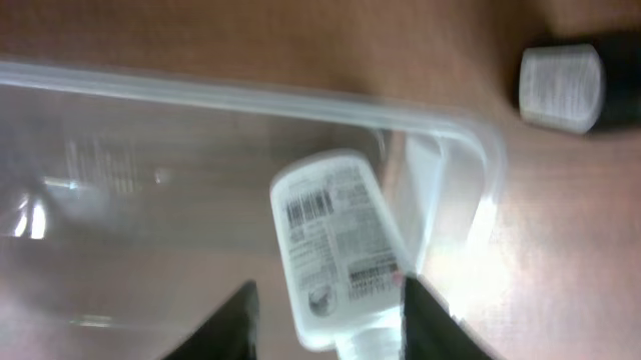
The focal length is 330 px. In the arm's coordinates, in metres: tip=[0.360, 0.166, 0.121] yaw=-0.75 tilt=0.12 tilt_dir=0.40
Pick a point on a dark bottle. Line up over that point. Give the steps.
Dark bottle: pixel (577, 89)
Going straight down, the gripper lands at: (310, 196)
Error right in the picture ≈ 0.127 m
Error up in the picture ≈ 0.056 m
Picture right, in the arm's axes = (cos(yaw), sin(yaw)) = (cos(-0.75), sin(-0.75)) = (0.732, -0.682)
Picture up, in the arm's axes = (-sin(yaw), cos(yaw)) = (0.682, 0.732)
Move = error right × picture right + error up × picture up = 0.127 × (0.732, -0.682) + 0.056 × (0.682, 0.732) = (0.131, -0.046) m
New position = tip + move = (0.360, 0.166) + (0.131, -0.046) = (0.491, 0.120) m
Length of the move = √(0.131² + (-0.046)²) = 0.139 m
Lined up before moving (within 0.02 m)? 0.139 ≥ 0.02, so no
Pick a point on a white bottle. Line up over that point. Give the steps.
White bottle: pixel (346, 265)
Going straight down, the gripper lands at: (310, 196)
Error right in the picture ≈ 0.015 m
Error up in the picture ≈ -0.022 m
Picture right, in the arm's axes = (cos(yaw), sin(yaw)) = (cos(-0.75), sin(-0.75)) = (0.732, -0.682)
Picture up, in the arm's axes = (-sin(yaw), cos(yaw)) = (0.682, 0.732)
Move = error right × picture right + error up × picture up = 0.015 × (0.732, -0.682) + (-0.022) × (0.682, 0.732) = (-0.004, -0.026) m
New position = tip + move = (0.360, 0.166) + (-0.004, -0.026) = (0.356, 0.140) m
Length of the move = √((-0.004)² + (-0.026)²) = 0.026 m
Lined up before moving (within 0.02 m)? 0.026 ≥ 0.02, so no
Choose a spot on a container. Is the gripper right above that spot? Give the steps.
Container: pixel (143, 158)
Going straight down, the gripper lands at: (310, 196)
Error right in the picture ≈ -0.106 m
Error up in the picture ≈ 0.009 m
Picture right, in the arm's axes = (cos(yaw), sin(yaw)) = (cos(-0.75), sin(-0.75)) = (0.732, -0.682)
Picture up, in the arm's axes = (-sin(yaw), cos(yaw)) = (0.682, 0.732)
Move = error right × picture right + error up × picture up = -0.106 × (0.732, -0.682) + 0.009 × (0.682, 0.732) = (-0.071, 0.079) m
New position = tip + move = (0.360, 0.166) + (-0.071, 0.079) = (0.289, 0.245) m
Length of the move = √((-0.071)² + 0.079²) = 0.106 m
Lined up (within 0.02 m)? 0.106 ≥ 0.02, so no
